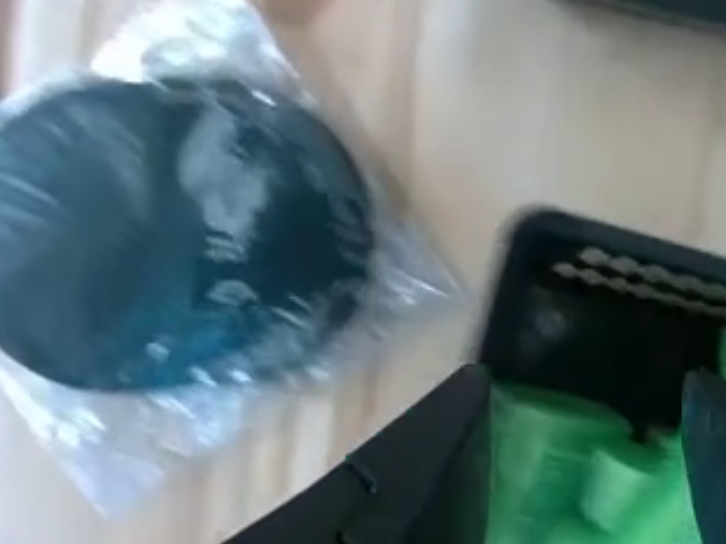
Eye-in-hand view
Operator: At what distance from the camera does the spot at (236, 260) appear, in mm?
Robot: around 193 mm
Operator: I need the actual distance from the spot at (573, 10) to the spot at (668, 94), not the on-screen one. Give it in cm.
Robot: around 3.4 cm
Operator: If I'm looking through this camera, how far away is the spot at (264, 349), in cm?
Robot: around 19.9 cm
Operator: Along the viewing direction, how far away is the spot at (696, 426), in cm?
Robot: around 8.9 cm
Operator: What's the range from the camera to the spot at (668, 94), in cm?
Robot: around 19.1 cm
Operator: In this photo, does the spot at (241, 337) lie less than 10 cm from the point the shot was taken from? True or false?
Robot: false
